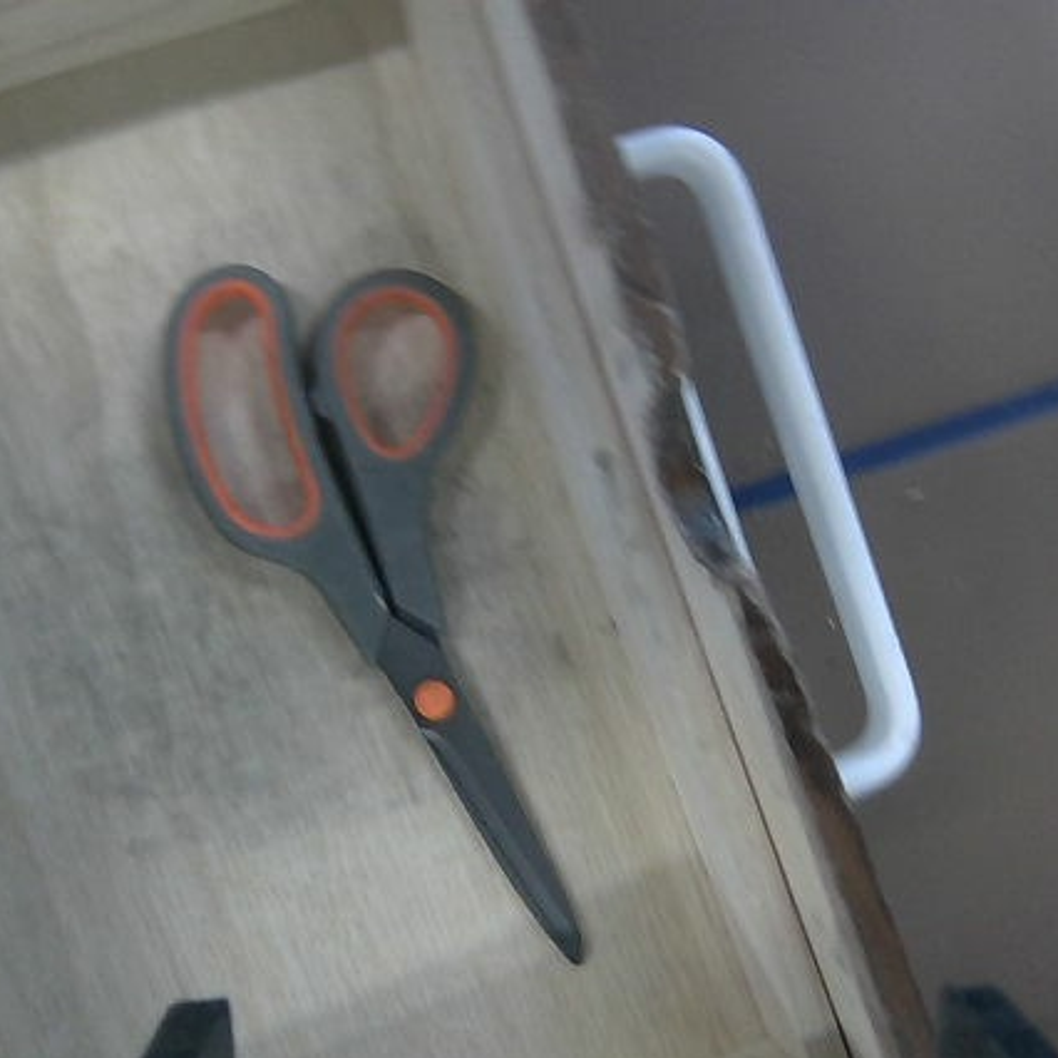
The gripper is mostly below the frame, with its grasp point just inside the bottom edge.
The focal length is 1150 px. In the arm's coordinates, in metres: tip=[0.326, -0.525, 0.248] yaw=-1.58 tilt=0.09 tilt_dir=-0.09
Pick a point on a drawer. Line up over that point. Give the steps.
Drawer: pixel (53, 768)
Going straight down, the gripper lands at: (539, 814)
Offset right in the image: about -0.122 m
Offset up in the image: about 0.018 m
Image right, in the arm's axes = (cos(yaw), sin(yaw)) = (cos(-1.58), sin(-1.58)) = (-0.009, -1.000)
Image up, in the arm's axes = (-sin(yaw), cos(yaw)) = (1.000, -0.009)
Move = offset right * image right + offset up * image up = -0.122 * (-0.009, -1.000) + 0.018 * (1.000, -0.009) = (0.019, 0.122) m
Goal = tip + move = (0.326, -0.525) + (0.019, 0.122) = (0.345, -0.403) m
Distance to move = sqrt(0.019^2 + 0.122^2) = 0.123 m
Lined up before the move (within 0.02 m)? 0.123 >= 0.02, so no
